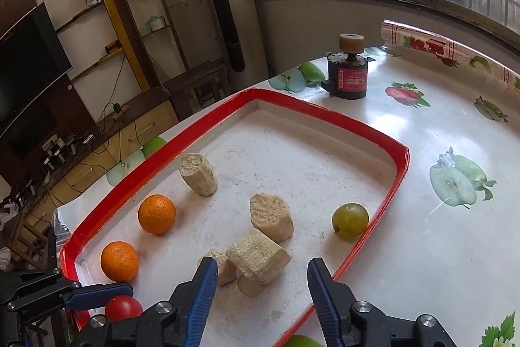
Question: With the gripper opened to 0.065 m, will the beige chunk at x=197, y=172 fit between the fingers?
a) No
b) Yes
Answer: b

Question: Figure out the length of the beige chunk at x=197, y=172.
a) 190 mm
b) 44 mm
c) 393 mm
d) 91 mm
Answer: b

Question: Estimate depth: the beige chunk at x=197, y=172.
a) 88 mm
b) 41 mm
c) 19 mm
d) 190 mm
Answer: d

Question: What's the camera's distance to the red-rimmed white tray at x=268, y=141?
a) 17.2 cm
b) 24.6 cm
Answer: b

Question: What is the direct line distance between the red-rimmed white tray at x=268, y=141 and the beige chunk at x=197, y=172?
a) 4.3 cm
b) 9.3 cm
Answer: b

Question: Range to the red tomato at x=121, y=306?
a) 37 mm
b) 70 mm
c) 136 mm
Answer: c

